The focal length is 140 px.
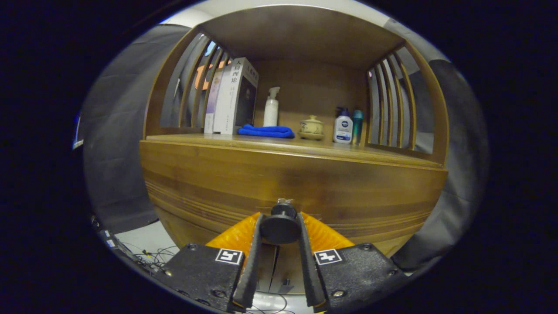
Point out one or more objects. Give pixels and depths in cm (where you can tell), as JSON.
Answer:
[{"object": "drawer", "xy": [292, 187], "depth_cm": 13.4}, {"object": "white spray bottle", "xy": [271, 108], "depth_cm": 42.8}, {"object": "worktop", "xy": [370, 152]}, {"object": "folded blue cloth", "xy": [267, 131], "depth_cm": 34.8}, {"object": "white pump bottle", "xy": [343, 126], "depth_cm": 42.3}, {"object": "small lidded ceramic cup", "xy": [311, 127], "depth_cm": 39.8}]

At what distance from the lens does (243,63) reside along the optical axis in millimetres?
295

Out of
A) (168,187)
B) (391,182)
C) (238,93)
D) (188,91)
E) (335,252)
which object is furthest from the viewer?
(238,93)

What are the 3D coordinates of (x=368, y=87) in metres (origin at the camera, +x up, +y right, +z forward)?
(0.312, 0.327, 0.390)

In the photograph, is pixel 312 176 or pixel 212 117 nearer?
pixel 312 176

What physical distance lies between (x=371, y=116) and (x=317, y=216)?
454 millimetres

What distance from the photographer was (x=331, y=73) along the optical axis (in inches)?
16.32

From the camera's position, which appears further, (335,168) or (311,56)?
(311,56)

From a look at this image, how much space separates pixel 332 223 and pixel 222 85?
1.427ft

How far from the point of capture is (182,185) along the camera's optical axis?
15.2cm

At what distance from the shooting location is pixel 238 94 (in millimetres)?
328

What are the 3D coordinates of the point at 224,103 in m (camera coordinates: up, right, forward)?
(0.172, -0.157, 0.327)

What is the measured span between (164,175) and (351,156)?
252 millimetres

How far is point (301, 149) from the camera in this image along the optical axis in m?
0.132

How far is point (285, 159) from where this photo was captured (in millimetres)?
130

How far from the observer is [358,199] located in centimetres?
13.3

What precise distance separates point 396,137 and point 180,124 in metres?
0.549

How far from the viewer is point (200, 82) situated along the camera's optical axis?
0.281 m
